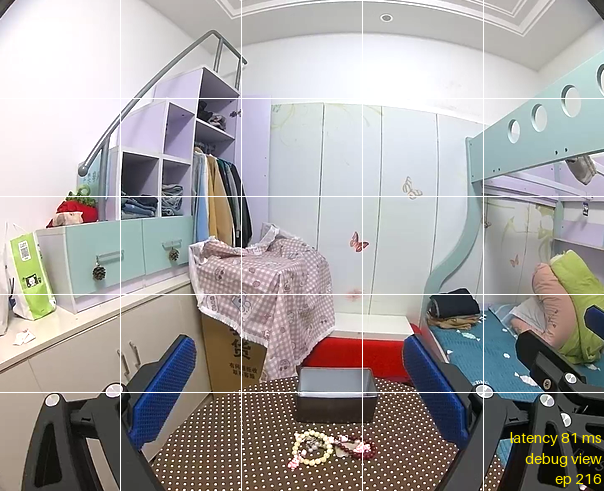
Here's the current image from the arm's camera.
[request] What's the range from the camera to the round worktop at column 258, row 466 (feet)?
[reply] ~0.9 feet
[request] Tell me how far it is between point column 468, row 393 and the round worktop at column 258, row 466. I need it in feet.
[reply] ~1.2 feet
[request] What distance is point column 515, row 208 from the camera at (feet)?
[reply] ~4.6 feet
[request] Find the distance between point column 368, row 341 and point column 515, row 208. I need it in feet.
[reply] ~4.8 feet
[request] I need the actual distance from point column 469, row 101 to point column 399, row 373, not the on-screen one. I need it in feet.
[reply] ~6.6 feet
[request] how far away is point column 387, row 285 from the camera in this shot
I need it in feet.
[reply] ~5.6 feet
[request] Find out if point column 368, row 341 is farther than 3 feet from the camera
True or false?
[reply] true
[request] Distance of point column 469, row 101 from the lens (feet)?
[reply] ~4.7 feet
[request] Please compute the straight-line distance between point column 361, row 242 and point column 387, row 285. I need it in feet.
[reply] ~1.2 feet
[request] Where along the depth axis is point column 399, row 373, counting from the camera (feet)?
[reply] ~4.5 feet
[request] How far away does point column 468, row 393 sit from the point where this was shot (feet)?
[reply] ~0.2 feet
